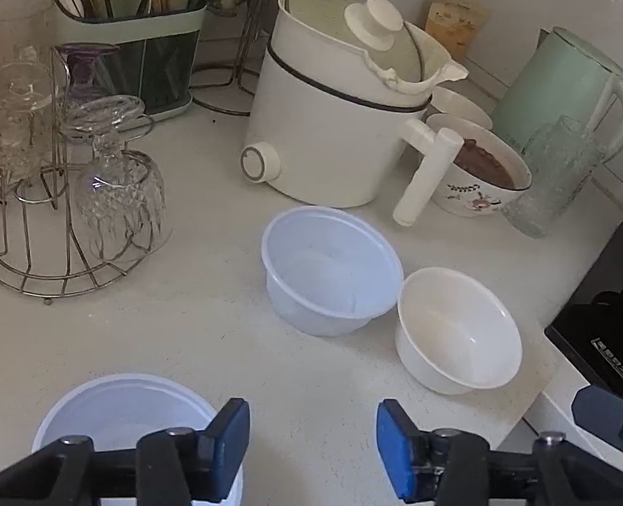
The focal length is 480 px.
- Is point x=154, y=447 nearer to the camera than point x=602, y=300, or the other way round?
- Point x=154, y=447
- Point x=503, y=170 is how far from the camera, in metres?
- 0.593 meters
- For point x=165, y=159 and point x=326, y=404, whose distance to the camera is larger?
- Point x=165, y=159
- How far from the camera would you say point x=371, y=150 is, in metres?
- 0.447 meters
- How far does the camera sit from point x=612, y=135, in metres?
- 0.603 meters
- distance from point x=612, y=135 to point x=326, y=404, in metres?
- 0.594 meters
